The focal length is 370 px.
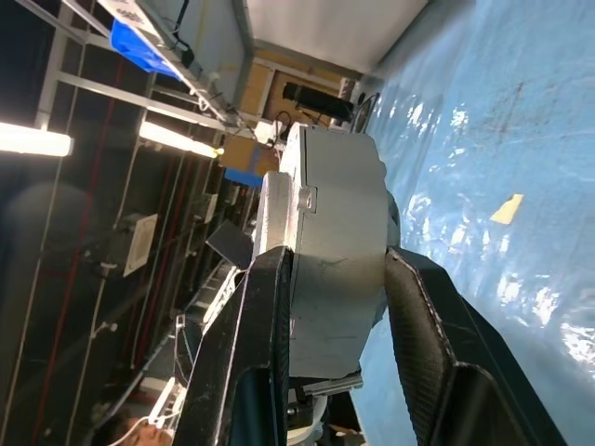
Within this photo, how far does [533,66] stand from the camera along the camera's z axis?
0.310 meters

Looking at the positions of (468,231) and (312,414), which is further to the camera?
(468,231)

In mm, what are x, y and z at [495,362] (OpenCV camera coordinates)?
(33, 22, 60)

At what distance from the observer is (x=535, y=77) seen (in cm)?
30.2

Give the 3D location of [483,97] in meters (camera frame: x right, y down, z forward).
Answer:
(0.199, -0.137, 0.380)

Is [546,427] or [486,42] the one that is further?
[486,42]

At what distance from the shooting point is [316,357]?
11.1 centimetres

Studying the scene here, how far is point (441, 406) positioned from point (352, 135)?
0.261ft

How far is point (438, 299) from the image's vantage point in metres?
0.071

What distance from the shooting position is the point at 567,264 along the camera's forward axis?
0.212 metres

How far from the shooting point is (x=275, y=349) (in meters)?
0.063

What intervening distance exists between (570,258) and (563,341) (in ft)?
0.157

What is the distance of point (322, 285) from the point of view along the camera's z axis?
0.097 metres

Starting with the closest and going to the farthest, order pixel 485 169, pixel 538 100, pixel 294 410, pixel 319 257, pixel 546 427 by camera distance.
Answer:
1. pixel 546 427
2. pixel 319 257
3. pixel 294 410
4. pixel 538 100
5. pixel 485 169

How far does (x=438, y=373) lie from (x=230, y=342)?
0.037 m

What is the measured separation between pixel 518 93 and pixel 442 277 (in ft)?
1.053

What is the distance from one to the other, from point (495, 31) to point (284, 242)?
43.4 centimetres

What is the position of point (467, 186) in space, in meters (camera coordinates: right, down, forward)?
(0.170, -0.041, 0.358)

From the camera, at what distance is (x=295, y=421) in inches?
8.39

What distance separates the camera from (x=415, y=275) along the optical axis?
0.253 ft

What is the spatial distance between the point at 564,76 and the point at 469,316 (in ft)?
0.948

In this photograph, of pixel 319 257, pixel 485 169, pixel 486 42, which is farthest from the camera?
pixel 486 42

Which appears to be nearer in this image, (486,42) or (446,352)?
(446,352)
